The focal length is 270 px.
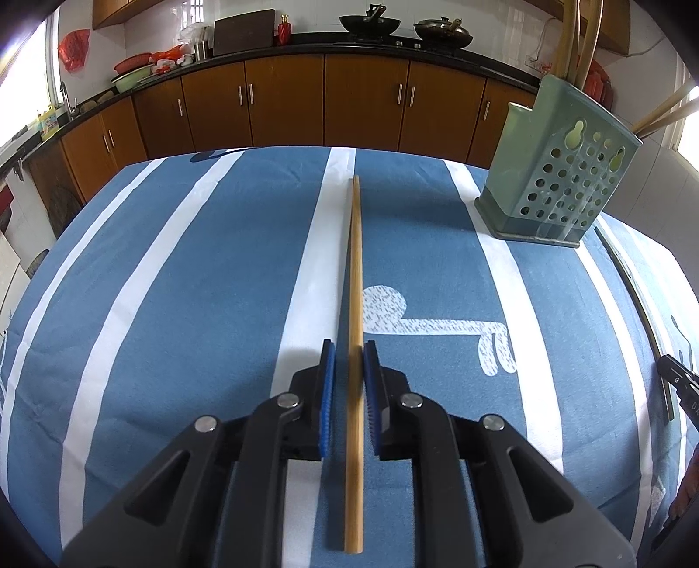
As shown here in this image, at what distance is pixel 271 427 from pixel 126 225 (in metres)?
0.250

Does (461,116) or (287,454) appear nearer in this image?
(287,454)

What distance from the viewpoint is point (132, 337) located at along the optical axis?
0.123 m

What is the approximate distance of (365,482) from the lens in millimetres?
91

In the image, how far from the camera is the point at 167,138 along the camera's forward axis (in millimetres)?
1118

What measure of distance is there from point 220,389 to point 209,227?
0.421 ft

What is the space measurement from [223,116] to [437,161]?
130.7 centimetres

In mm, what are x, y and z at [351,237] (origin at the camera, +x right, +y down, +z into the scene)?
(2, -32, 179)

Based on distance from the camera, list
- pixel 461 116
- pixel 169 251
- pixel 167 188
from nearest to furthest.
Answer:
pixel 169 251
pixel 167 188
pixel 461 116

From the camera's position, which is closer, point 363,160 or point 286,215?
point 286,215

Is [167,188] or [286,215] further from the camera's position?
[167,188]

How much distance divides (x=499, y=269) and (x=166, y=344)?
0.735ft

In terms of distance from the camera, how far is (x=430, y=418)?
0.226 ft

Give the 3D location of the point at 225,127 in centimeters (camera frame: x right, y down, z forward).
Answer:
(-64.2, -82.4, 111.7)

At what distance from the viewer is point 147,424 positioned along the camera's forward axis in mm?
94

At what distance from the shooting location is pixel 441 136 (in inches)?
44.70

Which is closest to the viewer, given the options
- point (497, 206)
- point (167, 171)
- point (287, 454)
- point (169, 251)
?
point (287, 454)

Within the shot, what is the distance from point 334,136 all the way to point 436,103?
52.5cm

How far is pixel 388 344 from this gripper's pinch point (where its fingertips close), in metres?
0.021

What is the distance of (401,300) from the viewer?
0.502 feet

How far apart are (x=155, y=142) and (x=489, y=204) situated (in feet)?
5.793

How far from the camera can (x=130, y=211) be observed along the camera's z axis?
7.99 inches

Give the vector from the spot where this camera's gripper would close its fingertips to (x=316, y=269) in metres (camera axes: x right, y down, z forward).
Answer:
(-0.019, -0.044, 0.033)

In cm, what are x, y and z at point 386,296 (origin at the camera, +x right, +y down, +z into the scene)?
(2.2, 0.6, 15.4)

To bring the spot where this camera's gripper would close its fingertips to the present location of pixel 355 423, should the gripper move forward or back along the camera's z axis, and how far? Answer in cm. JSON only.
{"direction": "back", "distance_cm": 2.6}

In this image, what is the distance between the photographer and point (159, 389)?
107 millimetres

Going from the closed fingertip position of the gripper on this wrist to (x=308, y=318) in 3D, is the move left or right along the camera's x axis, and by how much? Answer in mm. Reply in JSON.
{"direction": "left", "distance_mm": 21}
